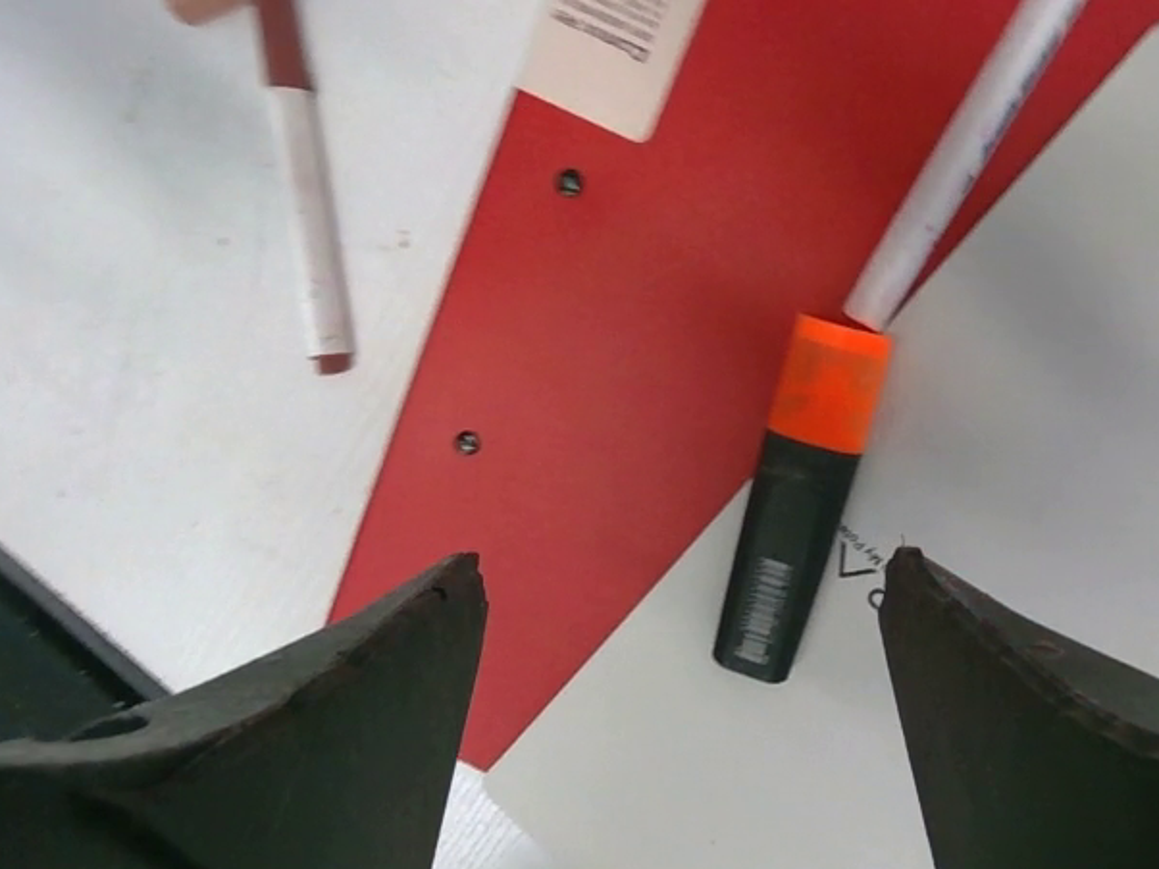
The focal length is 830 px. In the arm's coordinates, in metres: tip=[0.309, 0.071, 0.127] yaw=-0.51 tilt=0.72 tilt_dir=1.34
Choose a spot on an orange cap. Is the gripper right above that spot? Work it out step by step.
Orange cap: pixel (838, 357)
Going straight down, the gripper lands at: (758, 475)
Error right in the image ≈ 0.020 m
Error up in the image ≈ 0.033 m
Image right, in the arm's axes = (cos(yaw), sin(yaw)) = (cos(-0.51), sin(-0.51)) = (0.873, -0.488)
Image up, in the arm's axes = (-sin(yaw), cos(yaw)) = (0.488, 0.873)
Move = error right * image right + error up * image up = 0.020 * (0.873, -0.488) + 0.033 * (0.488, 0.873) = (0.034, 0.019) m
Target = tip + move = (0.309, 0.071) + (0.034, 0.019) = (0.343, 0.090) m
Distance to move = sqrt(0.034^2 + 0.019^2) = 0.039 m
Lined up (within 0.02 m)? 0.039 >= 0.02, so no
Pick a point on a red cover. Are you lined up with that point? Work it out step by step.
Red cover: pixel (628, 293)
Going straight down, the gripper lands at: (758, 475)
Error right in the image ≈ -0.041 m
Error up in the image ≈ 0.050 m
Image right, in the arm's axes = (cos(yaw), sin(yaw)) = (cos(-0.51), sin(-0.51)) = (0.873, -0.488)
Image up, in the arm's axes = (-sin(yaw), cos(yaw)) = (0.488, 0.873)
Move = error right * image right + error up * image up = -0.041 * (0.873, -0.488) + 0.050 * (0.488, 0.873) = (-0.011, 0.064) m
Target = tip + move = (0.309, 0.071) + (-0.011, 0.064) = (0.298, 0.135) m
Distance to move = sqrt((-0.011)^2 + 0.064^2) = 0.065 m
Lined up (within 0.02 m)? 0.065 >= 0.02, so no
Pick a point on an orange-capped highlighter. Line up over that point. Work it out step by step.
Orange-capped highlighter: pixel (821, 419)
Going straight down, the gripper lands at: (758, 475)
Error right in the image ≈ 0.017 m
Error up in the image ≈ 0.016 m
Image right, in the arm's axes = (cos(yaw), sin(yaw)) = (cos(-0.51), sin(-0.51)) = (0.873, -0.488)
Image up, in the arm's axes = (-sin(yaw), cos(yaw)) = (0.488, 0.873)
Move = error right * image right + error up * image up = 0.017 * (0.873, -0.488) + 0.016 * (0.488, 0.873) = (0.023, 0.006) m
Target = tip + move = (0.309, 0.071) + (0.023, 0.006) = (0.332, 0.077) m
Distance to move = sqrt(0.023^2 + 0.006^2) = 0.024 m
Lined up before moving (within 0.02 m)? 0.024 >= 0.02, so no
